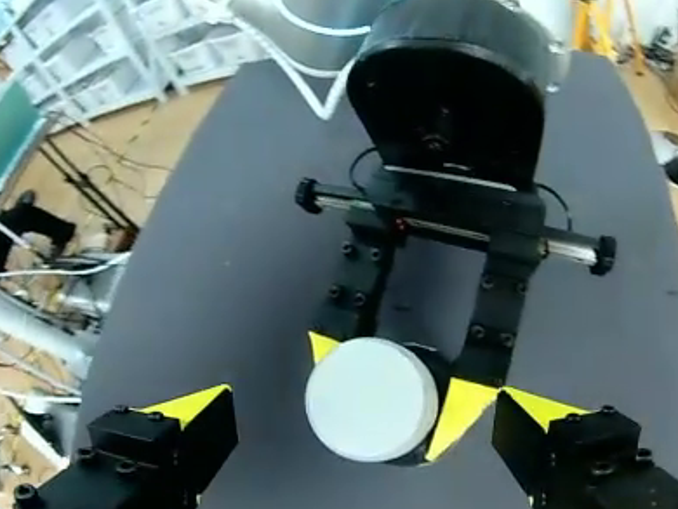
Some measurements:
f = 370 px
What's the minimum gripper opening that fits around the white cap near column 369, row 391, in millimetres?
41 millimetres

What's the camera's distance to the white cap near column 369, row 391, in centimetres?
Estimated at 10.8 centimetres.

